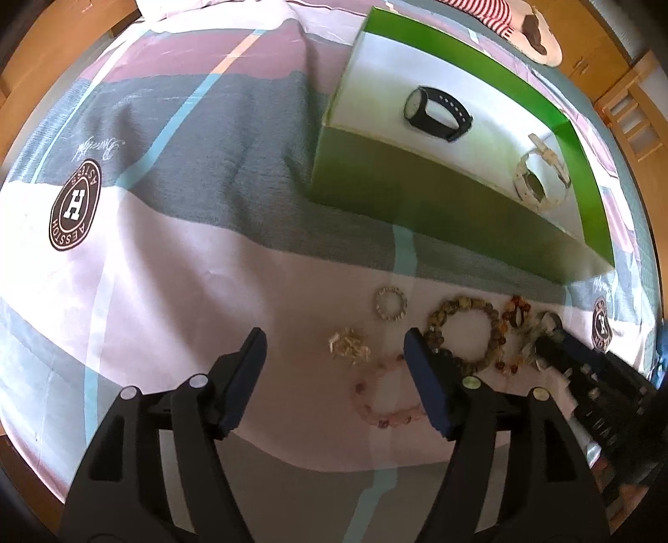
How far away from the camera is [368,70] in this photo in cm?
21.0

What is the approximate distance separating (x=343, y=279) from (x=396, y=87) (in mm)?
206

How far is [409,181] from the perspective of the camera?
0.12 metres

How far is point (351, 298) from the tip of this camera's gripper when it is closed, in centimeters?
2.9

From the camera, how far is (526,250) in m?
0.15

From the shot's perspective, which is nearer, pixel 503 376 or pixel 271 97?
pixel 503 376

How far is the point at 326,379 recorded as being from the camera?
139 mm

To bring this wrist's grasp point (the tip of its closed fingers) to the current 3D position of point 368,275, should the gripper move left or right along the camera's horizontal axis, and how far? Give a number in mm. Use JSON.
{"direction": "right", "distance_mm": 21}

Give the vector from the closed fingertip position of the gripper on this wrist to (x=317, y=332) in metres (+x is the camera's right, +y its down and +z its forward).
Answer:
(-0.009, 0.004, 0.014)

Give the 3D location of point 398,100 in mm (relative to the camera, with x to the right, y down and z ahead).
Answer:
(62, -158, 204)

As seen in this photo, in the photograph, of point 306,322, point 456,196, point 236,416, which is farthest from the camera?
point 306,322

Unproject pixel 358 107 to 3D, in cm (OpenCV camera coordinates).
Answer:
(2.1, -13.6, 19.1)

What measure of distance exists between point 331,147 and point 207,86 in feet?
0.58

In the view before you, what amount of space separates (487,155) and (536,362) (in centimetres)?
20.5

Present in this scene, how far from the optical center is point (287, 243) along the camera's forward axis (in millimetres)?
154

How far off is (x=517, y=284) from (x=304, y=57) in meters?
0.29

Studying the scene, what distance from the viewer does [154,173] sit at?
14.8cm

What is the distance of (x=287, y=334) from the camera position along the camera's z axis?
0.462 feet

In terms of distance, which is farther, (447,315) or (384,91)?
(384,91)

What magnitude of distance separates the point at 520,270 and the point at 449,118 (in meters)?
0.16

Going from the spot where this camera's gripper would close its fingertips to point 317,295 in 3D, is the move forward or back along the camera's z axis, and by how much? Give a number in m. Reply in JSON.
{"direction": "forward", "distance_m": 0.019}

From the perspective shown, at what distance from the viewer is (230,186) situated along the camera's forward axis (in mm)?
155

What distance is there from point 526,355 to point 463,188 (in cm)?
16.1

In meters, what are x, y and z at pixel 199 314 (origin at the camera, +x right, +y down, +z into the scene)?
(-0.078, 0.028, 0.133)

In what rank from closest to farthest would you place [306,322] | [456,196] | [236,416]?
[236,416] → [456,196] → [306,322]

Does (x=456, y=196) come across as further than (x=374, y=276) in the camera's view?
No

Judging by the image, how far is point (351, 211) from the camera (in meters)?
0.17
